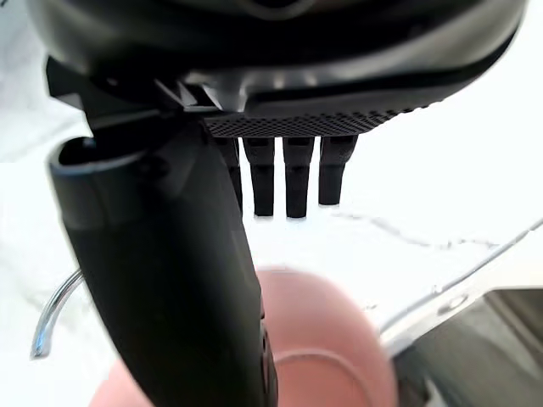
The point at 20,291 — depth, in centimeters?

Close to 61.2 centimeters.

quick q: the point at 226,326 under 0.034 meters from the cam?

no

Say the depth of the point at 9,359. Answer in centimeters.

Somewhere near 56.4 centimeters.

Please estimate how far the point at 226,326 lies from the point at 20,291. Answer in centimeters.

roughly 83.6 centimeters

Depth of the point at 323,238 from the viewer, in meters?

I'd say 0.392 meters.

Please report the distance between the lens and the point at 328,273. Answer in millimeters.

373 millimeters or so.

